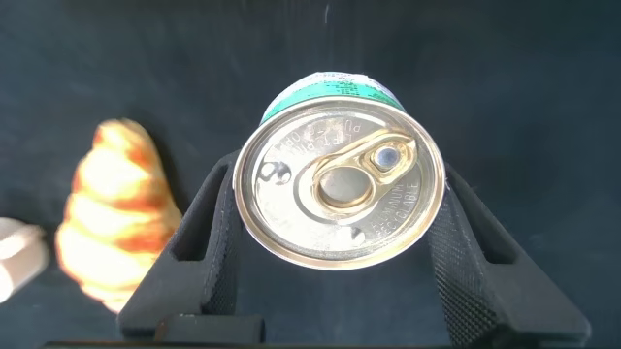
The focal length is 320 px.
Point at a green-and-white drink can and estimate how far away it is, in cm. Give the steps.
Pixel: (340, 190)
Edge pixels: (263, 245), (406, 114)
Apparent size = sqrt((406 - 263)^2 + (245 - 114)^2) = 194 px
Real size: about 6.8 cm
Distance from the camera = focal length * real size / apparent size = 320 * 6.8 / 194 = 11.2 cm
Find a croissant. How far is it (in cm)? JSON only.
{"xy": [114, 223], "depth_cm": 18.9}
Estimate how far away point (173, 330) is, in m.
0.068
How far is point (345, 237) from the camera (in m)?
0.116
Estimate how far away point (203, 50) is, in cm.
18.3
